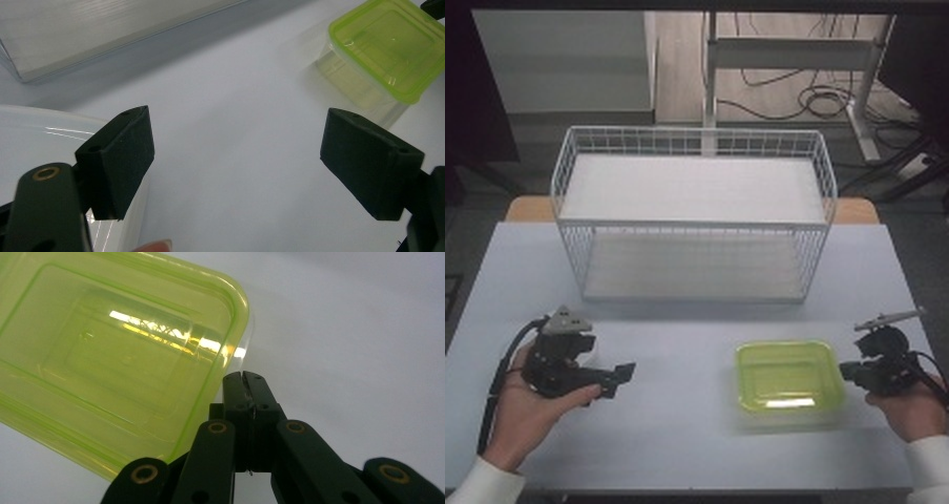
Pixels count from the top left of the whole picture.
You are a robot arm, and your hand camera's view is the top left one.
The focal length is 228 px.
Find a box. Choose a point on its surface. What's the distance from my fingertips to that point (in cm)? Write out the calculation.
Where the fingertips would meet: pixel (243, 139), depth ≈ 11.2 cm
Box: pixel (390, 47), depth ≈ 24.4 cm
Forward = object depth − fingertip depth = 24.4 − 11.2 = 13.2 cm
Right of the fingertips ≈ 17.3 cm
Down from the fingertips ≈ -9.1 cm
Straight-line distance = √(forward² + right² + down²) = √(13.2² + 17.3² + (-9.1)²) = 23.6 cm
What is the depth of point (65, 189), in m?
0.062
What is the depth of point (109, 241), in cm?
16.0
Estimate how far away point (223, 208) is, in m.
0.187
